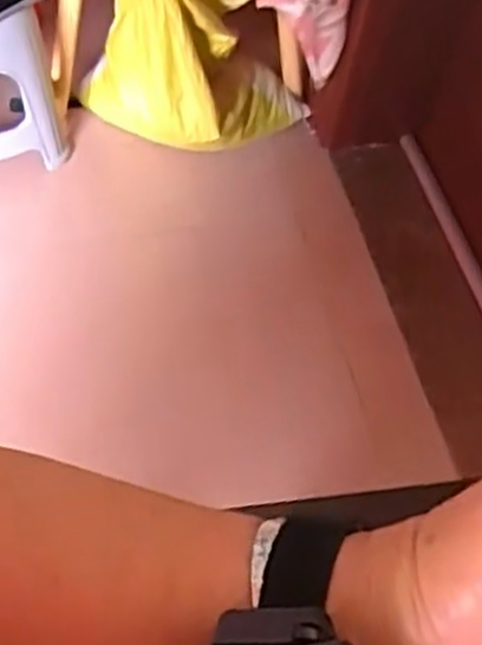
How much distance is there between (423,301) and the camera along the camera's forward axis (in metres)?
1.400

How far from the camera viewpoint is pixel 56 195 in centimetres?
145.4

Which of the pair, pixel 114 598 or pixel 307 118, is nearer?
pixel 114 598

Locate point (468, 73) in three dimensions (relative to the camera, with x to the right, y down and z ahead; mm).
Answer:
(397, -435, 1435)

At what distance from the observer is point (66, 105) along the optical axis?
1469mm

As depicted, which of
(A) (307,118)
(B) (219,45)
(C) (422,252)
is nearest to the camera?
(B) (219,45)

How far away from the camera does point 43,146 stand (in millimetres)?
1397

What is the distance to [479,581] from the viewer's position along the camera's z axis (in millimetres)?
253

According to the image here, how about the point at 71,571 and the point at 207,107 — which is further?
the point at 207,107

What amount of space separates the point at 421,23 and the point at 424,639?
1254 millimetres

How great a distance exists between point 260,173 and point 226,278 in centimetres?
20.0

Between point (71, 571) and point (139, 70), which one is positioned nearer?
point (71, 571)

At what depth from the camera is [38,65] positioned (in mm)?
1317

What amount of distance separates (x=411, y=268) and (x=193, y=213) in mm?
393

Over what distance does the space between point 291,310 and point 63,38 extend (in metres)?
0.625

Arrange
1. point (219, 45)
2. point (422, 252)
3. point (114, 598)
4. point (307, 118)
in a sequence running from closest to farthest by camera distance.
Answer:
point (114, 598)
point (219, 45)
point (422, 252)
point (307, 118)

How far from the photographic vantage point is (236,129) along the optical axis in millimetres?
1407

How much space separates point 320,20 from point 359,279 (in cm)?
44.2

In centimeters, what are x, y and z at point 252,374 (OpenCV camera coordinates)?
(1.8, 8.9, 150.4)

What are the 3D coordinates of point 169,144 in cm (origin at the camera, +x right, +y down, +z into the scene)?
(-12.9, -32.1, 146.6)

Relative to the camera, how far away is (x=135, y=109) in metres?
1.436

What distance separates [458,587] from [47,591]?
0.133 metres

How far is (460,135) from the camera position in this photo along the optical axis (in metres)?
1.381
